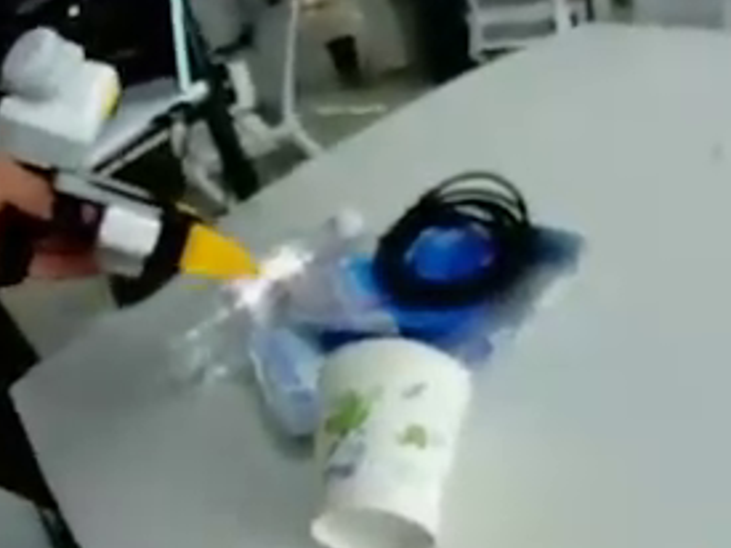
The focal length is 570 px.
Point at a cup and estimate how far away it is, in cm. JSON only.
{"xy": [381, 445], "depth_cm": 21.9}
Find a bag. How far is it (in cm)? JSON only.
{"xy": [458, 331], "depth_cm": 32.0}
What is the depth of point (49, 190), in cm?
24.0
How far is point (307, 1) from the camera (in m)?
3.812
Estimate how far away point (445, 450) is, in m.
0.235
